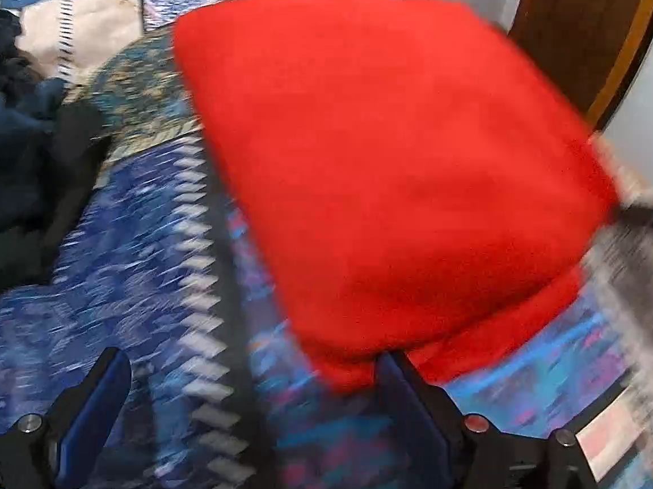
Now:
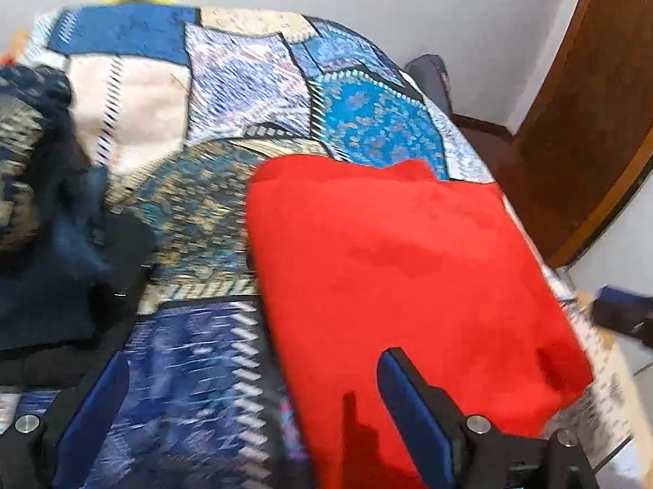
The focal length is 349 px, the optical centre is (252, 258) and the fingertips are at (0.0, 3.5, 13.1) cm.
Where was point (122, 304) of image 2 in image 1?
[70, 176]
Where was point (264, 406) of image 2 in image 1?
[210, 226]
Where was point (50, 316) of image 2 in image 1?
out of view
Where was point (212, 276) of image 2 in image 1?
[159, 127]
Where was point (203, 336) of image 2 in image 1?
[147, 176]
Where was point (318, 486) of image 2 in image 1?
[287, 313]
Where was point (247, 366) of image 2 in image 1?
[191, 190]
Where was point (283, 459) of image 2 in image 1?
[237, 285]
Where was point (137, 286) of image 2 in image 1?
[88, 161]
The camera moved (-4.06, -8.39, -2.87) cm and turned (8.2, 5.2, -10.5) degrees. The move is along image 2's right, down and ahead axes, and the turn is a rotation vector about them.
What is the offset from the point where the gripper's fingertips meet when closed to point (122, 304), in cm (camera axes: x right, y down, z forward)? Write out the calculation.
In image 1: (70, 176)
Lens distortion: too large to triangulate
Estimated depth ≈ 23.6 cm
Right of the camera ≈ -9.3 cm
Down from the camera ≈ 3.3 cm
Offset = (right, down, depth) − fingertips = (-9.3, 3.3, 23.6) − (0.0, 3.5, 13.1) = (-9.3, -0.2, 10.5) cm
Between the fingers? no
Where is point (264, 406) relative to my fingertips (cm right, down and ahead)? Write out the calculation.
In image 1: (210, 226)
Lens distortion: too large to triangulate
Estimated depth ≈ 19.2 cm
Right of the camera ≈ 0.7 cm
Down from the camera ≈ 8.7 cm
Offset = (right, down, depth) − fingertips = (0.7, 8.7, 19.2) − (0.0, 3.5, 13.1) = (0.7, 5.2, 6.1) cm
Between the fingers? no
